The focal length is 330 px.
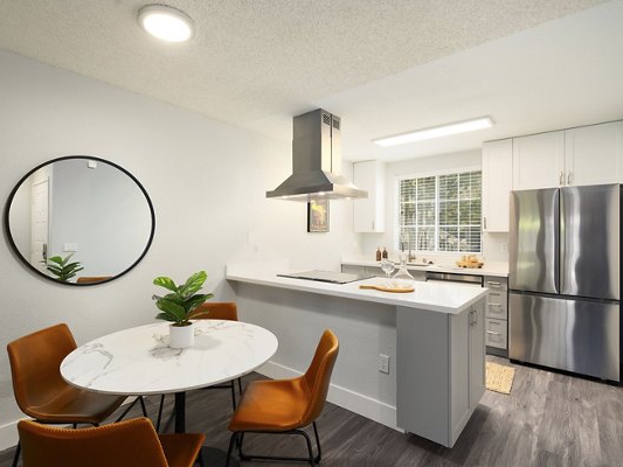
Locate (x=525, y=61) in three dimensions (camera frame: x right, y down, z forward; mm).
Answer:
(1400, -1133, 2248)

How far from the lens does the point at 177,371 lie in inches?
56.6

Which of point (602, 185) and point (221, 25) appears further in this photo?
point (602, 185)

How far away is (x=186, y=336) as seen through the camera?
1727mm

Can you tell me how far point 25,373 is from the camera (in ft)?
5.44

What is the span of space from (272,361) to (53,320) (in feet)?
5.88

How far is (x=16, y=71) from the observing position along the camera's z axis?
2.09 metres

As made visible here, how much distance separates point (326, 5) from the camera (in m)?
1.68

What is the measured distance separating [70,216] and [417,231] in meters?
4.48

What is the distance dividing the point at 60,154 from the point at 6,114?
35 centimetres

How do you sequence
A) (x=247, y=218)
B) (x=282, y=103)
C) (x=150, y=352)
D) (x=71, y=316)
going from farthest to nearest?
(x=247, y=218) > (x=282, y=103) > (x=71, y=316) > (x=150, y=352)

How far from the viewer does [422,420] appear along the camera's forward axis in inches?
81.9

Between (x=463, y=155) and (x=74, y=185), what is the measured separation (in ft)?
15.0

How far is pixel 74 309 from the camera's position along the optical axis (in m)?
2.32

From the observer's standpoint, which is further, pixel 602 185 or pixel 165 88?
pixel 602 185

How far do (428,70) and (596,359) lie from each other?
3.04 metres

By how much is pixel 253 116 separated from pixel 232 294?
6.01 ft

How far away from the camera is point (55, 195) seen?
2.24m

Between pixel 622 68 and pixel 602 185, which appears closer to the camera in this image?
pixel 622 68

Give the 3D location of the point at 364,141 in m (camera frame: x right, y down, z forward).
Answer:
(0.64, -1.14, 4.15)

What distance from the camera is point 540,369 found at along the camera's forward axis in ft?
11.5

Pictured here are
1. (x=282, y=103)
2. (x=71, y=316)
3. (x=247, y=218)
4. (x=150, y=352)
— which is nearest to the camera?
(x=150, y=352)

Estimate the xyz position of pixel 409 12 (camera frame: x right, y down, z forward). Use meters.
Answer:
(0.51, -1.15, 1.75)
